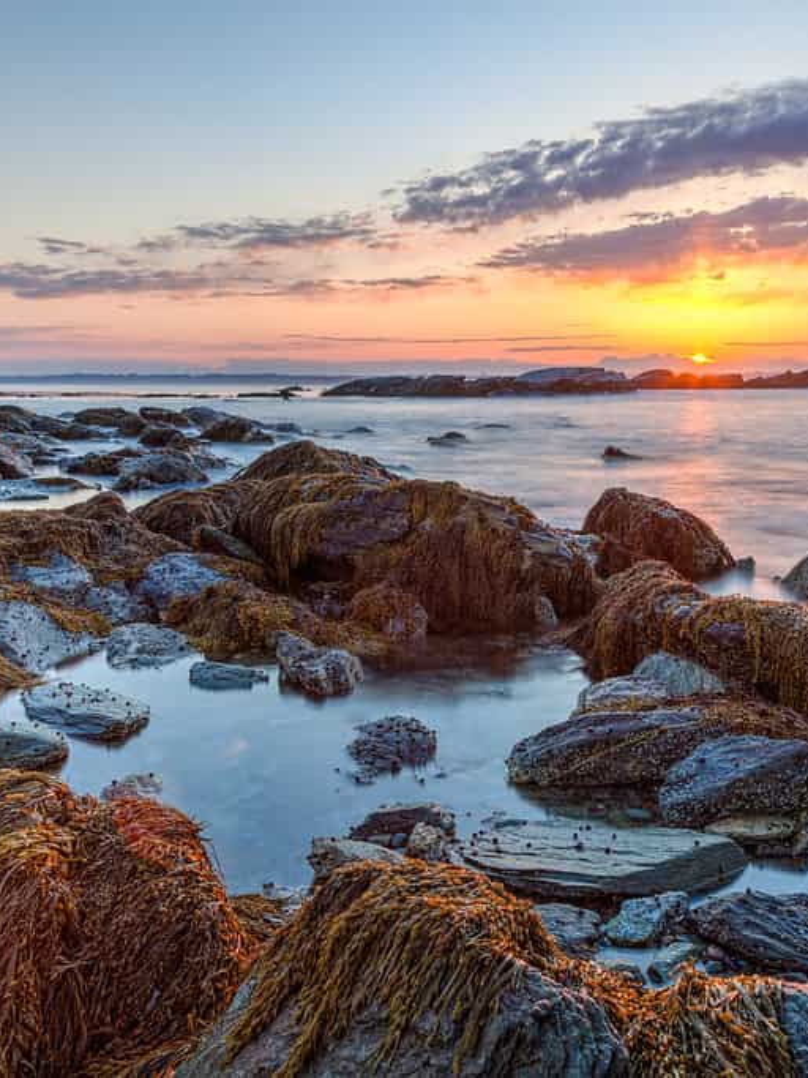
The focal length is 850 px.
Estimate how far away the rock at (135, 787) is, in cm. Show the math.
Edges: (102, 789), (162, 789)
True size ≈ 34.2 cm
Size in the image = 162 − 102 = 60 px
Distance = focal length × true size / size in the image = 850 × 34.2 / 60 = 484.5 cm
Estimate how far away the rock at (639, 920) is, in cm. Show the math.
Edges: (600, 929), (685, 915)
True size ≈ 36.5 cm
Size in the image = √((685 − 600)² + (929 − 915)²) = 86 px
Distance = focal length × true size / size in the image = 850 × 36.5 / 86 = 360.8 cm
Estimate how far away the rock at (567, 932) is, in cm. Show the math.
Edges: (534, 907), (601, 925)
True size ≈ 29.1 cm
Size in the image = √((601 − 534)² + (925 − 907)²) = 69 px
Distance = focal length × true size / size in the image = 850 × 29.1 / 69 = 358.5 cm
